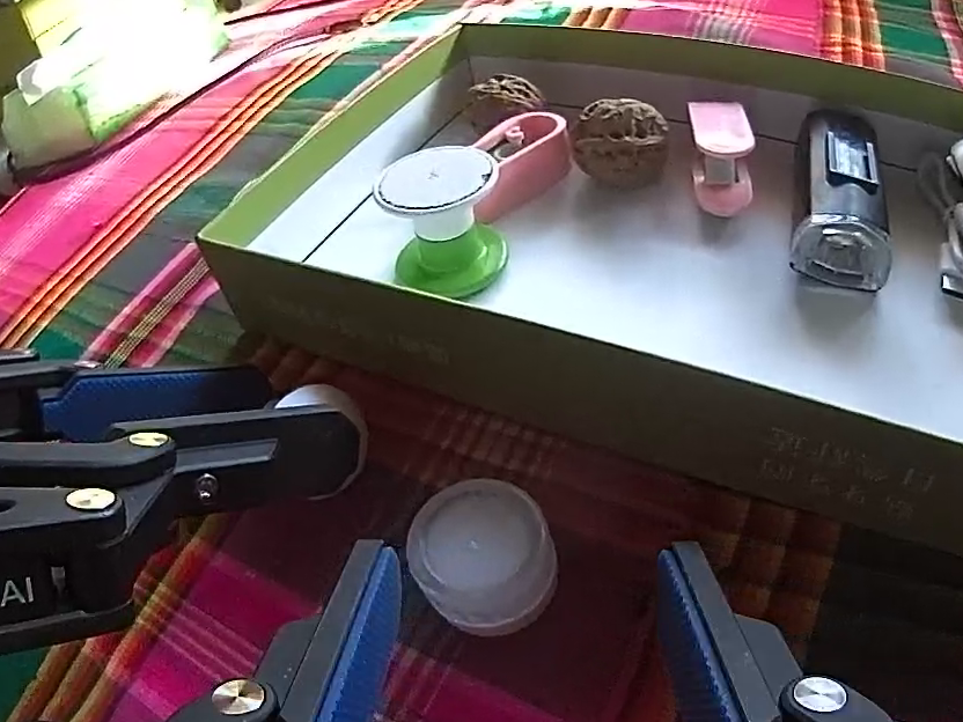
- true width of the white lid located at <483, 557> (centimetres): 2.6
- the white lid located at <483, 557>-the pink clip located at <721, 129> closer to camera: white lid
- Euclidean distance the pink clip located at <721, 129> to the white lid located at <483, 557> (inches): 5.7
